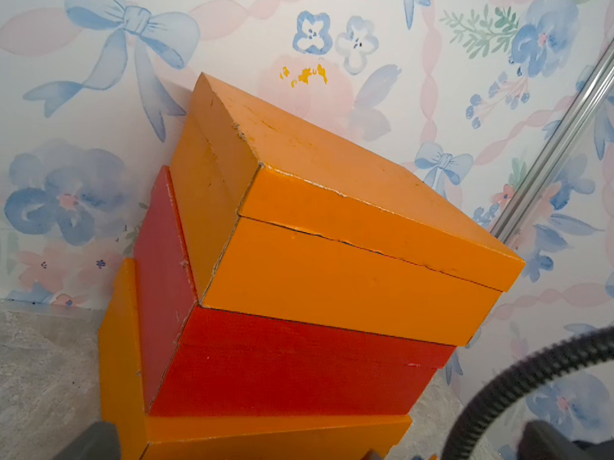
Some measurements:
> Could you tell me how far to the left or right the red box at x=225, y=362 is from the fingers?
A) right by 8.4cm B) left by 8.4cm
B
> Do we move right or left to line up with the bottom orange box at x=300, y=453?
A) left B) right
A
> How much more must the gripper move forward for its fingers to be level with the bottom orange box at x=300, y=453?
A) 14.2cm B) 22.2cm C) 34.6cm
B
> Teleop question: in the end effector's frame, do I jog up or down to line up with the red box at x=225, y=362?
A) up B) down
B
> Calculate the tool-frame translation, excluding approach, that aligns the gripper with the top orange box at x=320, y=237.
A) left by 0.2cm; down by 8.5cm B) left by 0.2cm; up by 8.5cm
A
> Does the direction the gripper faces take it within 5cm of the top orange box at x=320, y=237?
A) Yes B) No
B
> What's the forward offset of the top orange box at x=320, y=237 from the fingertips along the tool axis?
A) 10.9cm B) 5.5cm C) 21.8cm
C
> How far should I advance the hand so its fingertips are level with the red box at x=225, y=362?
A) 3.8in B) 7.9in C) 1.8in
B
